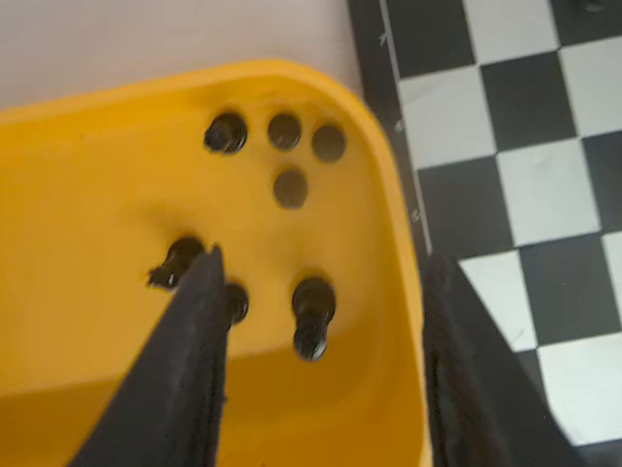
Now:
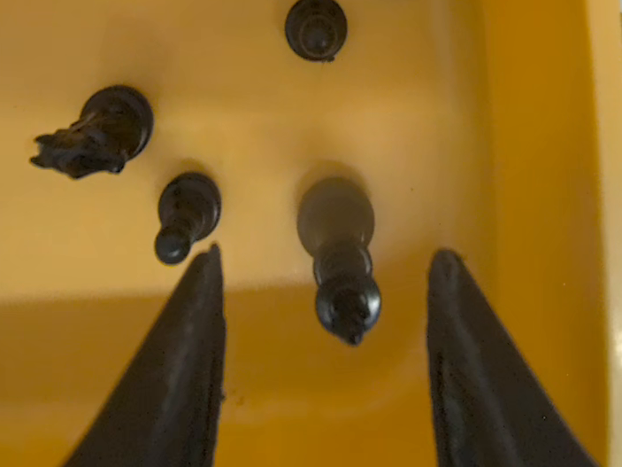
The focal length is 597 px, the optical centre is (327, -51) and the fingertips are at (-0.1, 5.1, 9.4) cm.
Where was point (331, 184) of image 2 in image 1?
[309, 281]
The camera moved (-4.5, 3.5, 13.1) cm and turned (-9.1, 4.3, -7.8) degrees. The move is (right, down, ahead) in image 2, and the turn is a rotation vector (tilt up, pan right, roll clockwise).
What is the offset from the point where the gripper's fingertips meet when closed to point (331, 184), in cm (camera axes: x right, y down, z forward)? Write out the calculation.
Match in image 1: (309, 281)
Lens distortion: small
Corrected for the turn = (309, 281) rotated by (9.1, -4.3, 7.8) degrees = (231, 160)
Shift in x = 231 − 331 = -100 px
Pixels from centre = 231 − 327 = -96 px
Depth = (focal length × move right − pixels from centre × move ahead) / shift = (597 × (-4.5) − (-96) × 13.1) / (-100) = (-2686.5 − (-1257.6)) / (-100) = -1428.9 / (-100) = 14.3 cm
Right of the camera ≈ 0.1 cm
Down from the camera ≈ 5.3 cm
From the fingertips = (right, down, depth) − fingertips = (0.1, 5.3, 14.3) − (-0.1, 5.1, 9.4) = (0.2, 0.2, 4.9) cm
If I closed now, would that point be between the fingertips? no
